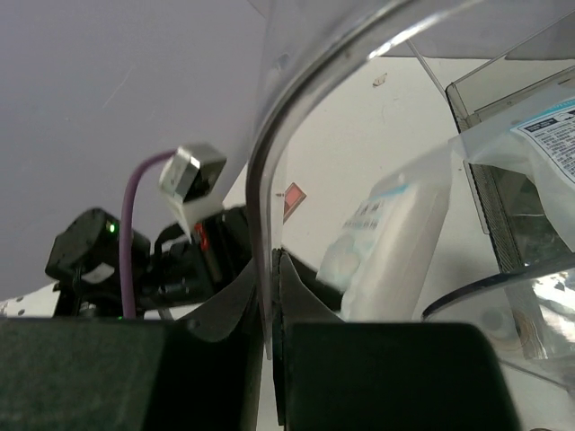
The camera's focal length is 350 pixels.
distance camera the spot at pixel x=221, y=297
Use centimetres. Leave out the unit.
9.5
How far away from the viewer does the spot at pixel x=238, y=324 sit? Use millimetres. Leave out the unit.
76
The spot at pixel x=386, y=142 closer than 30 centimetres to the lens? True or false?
False.
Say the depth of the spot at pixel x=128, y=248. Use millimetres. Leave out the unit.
291
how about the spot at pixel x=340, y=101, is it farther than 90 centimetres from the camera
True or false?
False.
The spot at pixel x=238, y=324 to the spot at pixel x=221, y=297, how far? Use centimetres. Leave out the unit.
2.0
